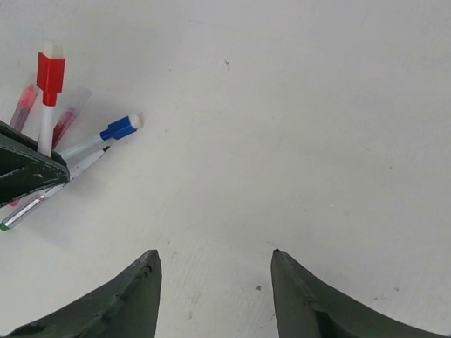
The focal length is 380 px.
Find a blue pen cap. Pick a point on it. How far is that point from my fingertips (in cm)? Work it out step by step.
Where the fingertips would meet: pixel (217, 258), depth ~ 14.9 cm
Blue pen cap: pixel (126, 126), depth ~ 35.4 cm
Ahead = object depth - fingertip depth = 35.4 - 14.9 = 20.5 cm
Right of the fingertips ~ -8.8 cm
Down from the fingertips ~ -9.9 cm
Distance = sqrt(ahead**2 + right**2 + down**2) = sqrt(20.5**2 + (-8.8)**2 + (-9.9)**2) = 24.4 cm
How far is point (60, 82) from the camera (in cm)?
25.0
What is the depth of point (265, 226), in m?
0.310
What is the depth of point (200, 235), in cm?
32.3
